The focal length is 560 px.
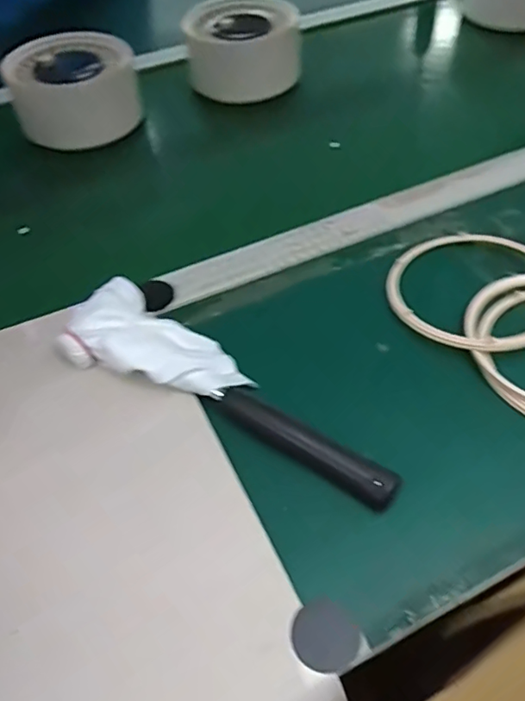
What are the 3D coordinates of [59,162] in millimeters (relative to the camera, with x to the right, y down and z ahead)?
(-230, -213, 643)

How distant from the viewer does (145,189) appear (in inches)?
27.86

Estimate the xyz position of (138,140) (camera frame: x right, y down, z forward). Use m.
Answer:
(-0.146, -0.249, 0.669)

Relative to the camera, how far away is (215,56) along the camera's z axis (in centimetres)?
73.6

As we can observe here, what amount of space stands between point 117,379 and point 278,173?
389 millimetres

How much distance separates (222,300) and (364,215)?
166mm

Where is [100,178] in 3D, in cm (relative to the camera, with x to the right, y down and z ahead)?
(-19.2, -20.5, 67.2)

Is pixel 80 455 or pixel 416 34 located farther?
pixel 416 34

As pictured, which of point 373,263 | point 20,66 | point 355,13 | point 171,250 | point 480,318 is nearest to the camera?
point 480,318

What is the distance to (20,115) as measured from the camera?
0.712 metres

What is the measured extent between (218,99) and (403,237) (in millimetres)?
405

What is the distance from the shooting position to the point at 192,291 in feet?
1.573

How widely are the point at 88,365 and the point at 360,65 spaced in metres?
0.859

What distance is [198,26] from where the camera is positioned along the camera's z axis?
2.426ft

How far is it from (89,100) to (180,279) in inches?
12.38

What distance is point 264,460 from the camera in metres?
0.417

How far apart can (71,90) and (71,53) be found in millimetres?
107

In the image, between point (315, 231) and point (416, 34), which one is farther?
point (416, 34)

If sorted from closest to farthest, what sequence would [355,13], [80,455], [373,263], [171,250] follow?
[80,455] < [373,263] < [171,250] < [355,13]

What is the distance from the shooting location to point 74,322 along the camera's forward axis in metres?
0.426

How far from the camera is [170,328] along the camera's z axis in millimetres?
426

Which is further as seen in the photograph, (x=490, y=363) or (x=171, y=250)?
(x=171, y=250)

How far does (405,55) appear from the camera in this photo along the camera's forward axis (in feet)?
3.465
